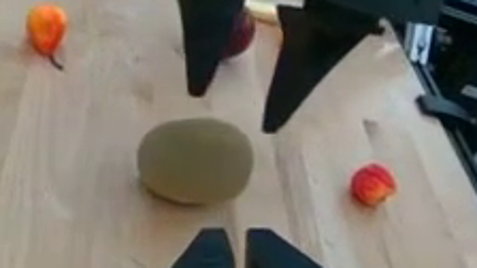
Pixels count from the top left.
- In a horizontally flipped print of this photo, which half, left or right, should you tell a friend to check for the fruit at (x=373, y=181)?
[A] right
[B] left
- B
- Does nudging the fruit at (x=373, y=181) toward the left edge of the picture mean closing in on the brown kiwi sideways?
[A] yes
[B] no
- A
